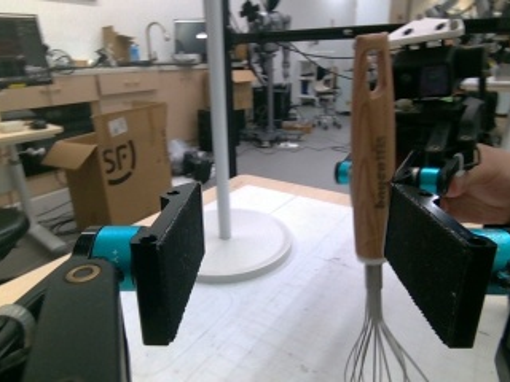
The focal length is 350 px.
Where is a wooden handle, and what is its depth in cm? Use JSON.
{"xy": [372, 121], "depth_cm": 17.1}
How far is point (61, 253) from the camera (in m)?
1.660
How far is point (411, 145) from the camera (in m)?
0.238
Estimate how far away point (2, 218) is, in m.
1.114
